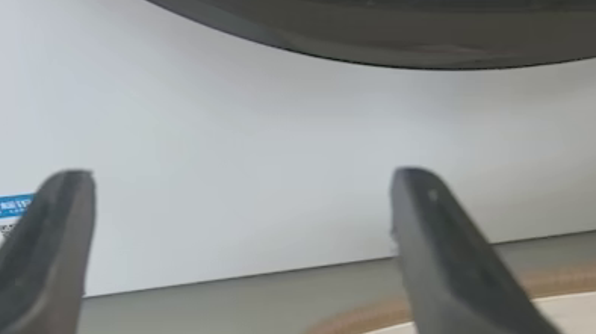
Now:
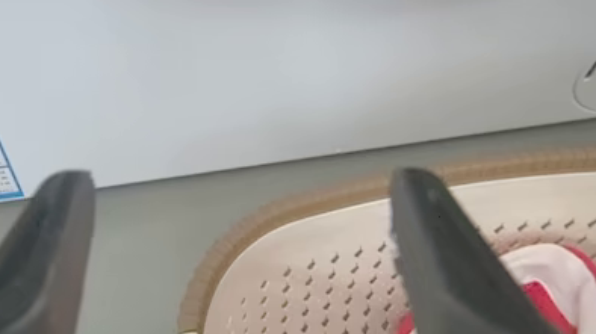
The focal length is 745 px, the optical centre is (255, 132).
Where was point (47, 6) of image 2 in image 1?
[110, 112]
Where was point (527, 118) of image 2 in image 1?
out of view
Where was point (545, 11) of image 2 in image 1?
out of view
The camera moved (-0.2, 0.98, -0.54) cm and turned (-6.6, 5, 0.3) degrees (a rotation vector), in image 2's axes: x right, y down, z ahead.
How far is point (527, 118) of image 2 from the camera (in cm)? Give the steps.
Match in image 1: out of view, so can't triangulate
Depth ~ 48.7 cm
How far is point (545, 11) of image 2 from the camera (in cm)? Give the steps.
Match in image 1: out of view, so can't triangulate
Depth ~ 39.8 cm
